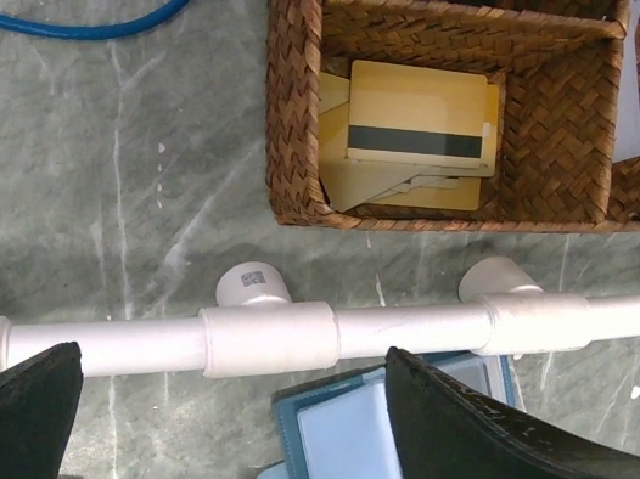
Question: Suppose you drive the end effector forward by 10 cm. Would you still come up short of the wicker basket at <545, 48>? Answer yes or no.
Answer: yes

Question: Am I to the right of the wicker basket at <545, 48>, meaning I should slide left? Answer yes or no.
Answer: no

